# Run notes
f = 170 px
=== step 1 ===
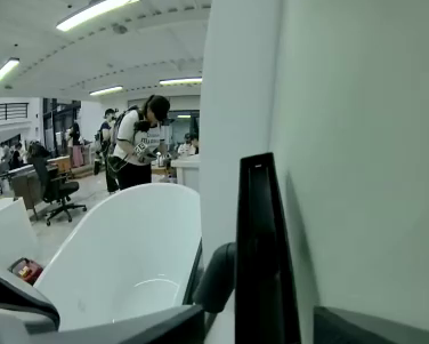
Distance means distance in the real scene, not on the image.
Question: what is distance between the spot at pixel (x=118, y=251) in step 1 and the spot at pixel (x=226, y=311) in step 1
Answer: 727 millimetres

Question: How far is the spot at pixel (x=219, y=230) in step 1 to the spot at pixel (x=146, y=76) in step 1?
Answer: 5490 millimetres

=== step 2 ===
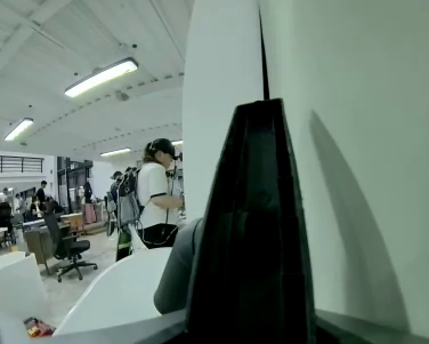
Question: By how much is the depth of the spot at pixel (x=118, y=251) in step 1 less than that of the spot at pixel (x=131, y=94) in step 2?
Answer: 2089 millimetres

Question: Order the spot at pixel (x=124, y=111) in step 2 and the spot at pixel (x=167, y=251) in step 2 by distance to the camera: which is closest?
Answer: the spot at pixel (x=167, y=251) in step 2

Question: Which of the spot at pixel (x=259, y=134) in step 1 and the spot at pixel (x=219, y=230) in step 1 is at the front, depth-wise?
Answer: the spot at pixel (x=259, y=134) in step 1

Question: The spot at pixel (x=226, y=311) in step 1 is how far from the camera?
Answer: 466 millimetres

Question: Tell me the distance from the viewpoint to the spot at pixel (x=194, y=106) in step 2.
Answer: 459 millimetres

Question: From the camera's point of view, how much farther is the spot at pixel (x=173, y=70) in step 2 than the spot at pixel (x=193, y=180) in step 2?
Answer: 2182 millimetres

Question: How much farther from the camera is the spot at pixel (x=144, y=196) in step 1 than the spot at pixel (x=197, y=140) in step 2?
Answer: 638 millimetres

